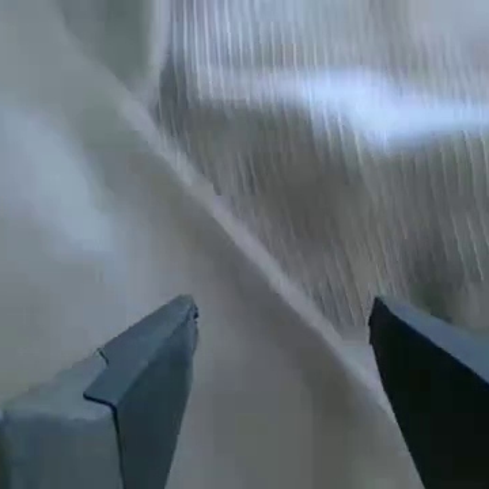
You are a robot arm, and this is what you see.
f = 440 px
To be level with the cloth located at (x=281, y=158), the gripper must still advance 6.7 centimetres.
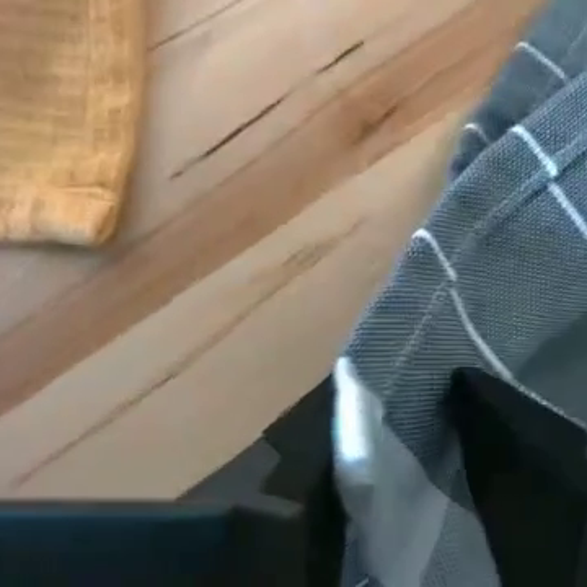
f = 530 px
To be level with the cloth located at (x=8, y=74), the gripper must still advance 3.0 centimetres.
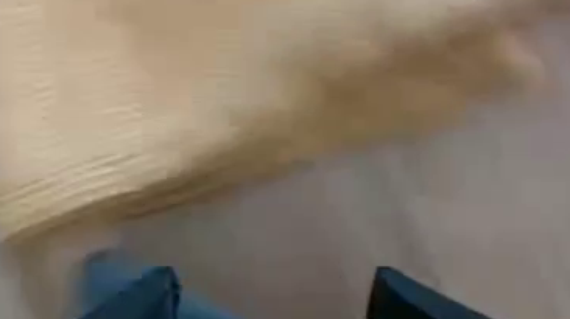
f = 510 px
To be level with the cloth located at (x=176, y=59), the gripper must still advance 7.4 centimetres.
